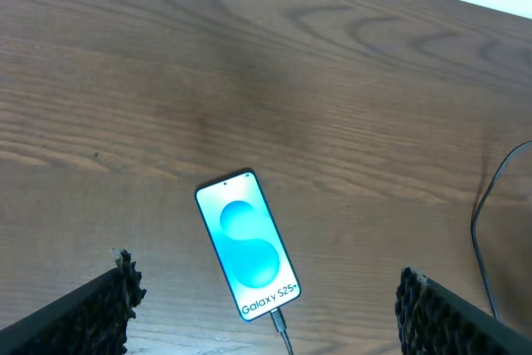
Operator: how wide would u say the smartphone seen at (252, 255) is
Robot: 0.073 meters
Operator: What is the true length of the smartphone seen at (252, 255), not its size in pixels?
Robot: Best guess, 0.163 meters.
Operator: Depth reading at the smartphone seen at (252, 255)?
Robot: It's about 0.365 meters away.
